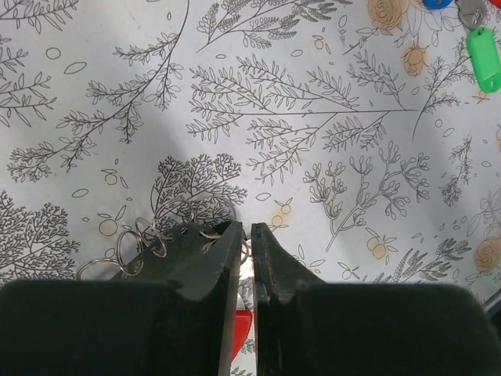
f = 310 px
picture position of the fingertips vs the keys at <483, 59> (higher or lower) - Lower
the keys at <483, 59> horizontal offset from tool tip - Right: 176 mm
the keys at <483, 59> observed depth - 224 mm
